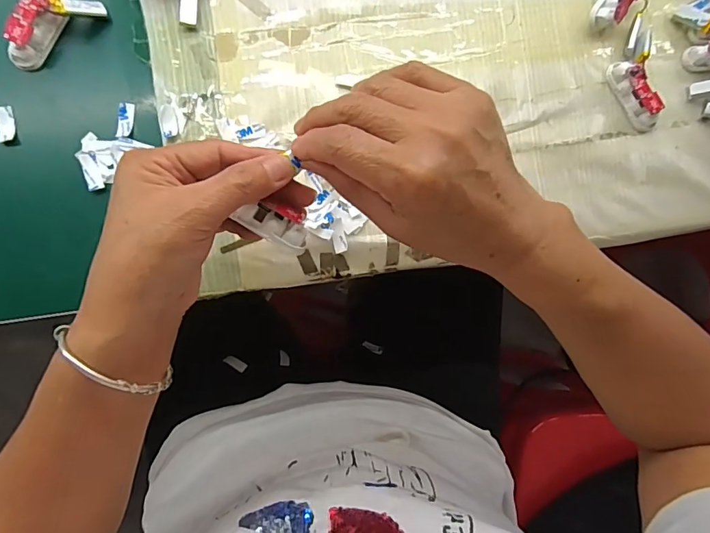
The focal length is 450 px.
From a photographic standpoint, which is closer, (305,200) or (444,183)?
(444,183)

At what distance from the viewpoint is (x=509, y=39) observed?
0.38 meters

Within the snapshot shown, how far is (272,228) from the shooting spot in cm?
26.1

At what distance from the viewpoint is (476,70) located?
1.216 feet

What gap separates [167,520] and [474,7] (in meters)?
0.50

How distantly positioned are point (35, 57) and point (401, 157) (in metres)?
0.30

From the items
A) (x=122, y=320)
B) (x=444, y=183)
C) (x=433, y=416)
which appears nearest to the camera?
(x=444, y=183)

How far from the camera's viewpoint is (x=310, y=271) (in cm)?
34.8

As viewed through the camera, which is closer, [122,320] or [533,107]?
[122,320]

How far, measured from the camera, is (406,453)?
0.37 metres

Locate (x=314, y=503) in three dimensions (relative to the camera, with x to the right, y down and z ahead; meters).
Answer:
(-0.026, 0.154, 0.294)

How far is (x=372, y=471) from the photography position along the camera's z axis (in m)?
0.34

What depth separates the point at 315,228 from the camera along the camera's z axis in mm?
342

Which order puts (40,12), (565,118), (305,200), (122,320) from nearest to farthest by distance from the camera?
(122,320) < (305,200) < (40,12) < (565,118)

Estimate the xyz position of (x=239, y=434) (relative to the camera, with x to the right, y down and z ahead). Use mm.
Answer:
(-105, 154, 417)

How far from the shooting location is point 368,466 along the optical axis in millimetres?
348

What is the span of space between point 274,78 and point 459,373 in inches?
16.26

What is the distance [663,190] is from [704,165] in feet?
0.16

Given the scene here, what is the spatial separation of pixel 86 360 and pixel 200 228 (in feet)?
0.28

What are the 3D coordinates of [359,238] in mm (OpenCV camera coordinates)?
(4, -21, 348)

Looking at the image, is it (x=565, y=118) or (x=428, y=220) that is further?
(x=565, y=118)

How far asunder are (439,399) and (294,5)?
1.550ft

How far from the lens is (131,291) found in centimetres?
22.5
